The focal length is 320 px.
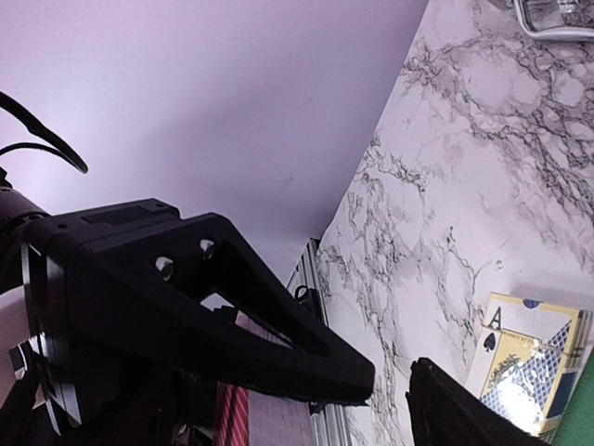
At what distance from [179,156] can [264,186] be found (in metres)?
0.155

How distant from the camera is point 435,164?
28.8 cm

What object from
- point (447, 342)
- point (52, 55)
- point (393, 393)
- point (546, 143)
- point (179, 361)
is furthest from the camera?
point (52, 55)

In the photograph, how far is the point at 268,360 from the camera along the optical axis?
6.7cm

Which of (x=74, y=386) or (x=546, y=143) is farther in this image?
(x=546, y=143)

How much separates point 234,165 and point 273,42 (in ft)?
0.693

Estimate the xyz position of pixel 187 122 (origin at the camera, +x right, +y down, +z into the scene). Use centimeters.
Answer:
(-16.2, -15.6, 47.7)

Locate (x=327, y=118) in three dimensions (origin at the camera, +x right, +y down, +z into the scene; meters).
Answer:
(0.059, -0.161, 0.487)

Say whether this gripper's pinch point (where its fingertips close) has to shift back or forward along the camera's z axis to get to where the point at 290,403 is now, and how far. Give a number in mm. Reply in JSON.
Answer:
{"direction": "back", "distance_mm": 26}

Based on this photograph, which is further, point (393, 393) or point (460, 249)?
point (393, 393)

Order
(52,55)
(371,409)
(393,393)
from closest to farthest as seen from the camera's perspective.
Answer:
1. (393,393)
2. (371,409)
3. (52,55)

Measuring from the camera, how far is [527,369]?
0.400 feet

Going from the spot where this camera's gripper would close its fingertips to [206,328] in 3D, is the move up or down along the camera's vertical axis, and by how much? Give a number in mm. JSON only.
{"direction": "up", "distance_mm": 28}

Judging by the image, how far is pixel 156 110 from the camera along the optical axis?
0.460m

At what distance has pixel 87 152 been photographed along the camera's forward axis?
1.599ft

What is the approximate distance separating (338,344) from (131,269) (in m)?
0.059

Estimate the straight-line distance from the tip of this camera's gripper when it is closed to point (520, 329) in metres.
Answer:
0.132

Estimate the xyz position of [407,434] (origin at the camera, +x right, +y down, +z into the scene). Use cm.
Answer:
(9.7, 17.6, 21.0)

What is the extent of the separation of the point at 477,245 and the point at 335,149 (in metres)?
0.340

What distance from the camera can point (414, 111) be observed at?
349 millimetres

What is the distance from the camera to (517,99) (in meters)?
0.192

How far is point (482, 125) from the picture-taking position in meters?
0.231

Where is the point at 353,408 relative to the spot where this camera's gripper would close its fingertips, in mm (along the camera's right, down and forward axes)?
(68, 151, 207)

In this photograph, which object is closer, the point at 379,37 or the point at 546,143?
the point at 546,143

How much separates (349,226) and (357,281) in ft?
0.315

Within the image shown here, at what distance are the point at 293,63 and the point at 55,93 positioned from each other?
409 millimetres

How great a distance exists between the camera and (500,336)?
5.81 inches
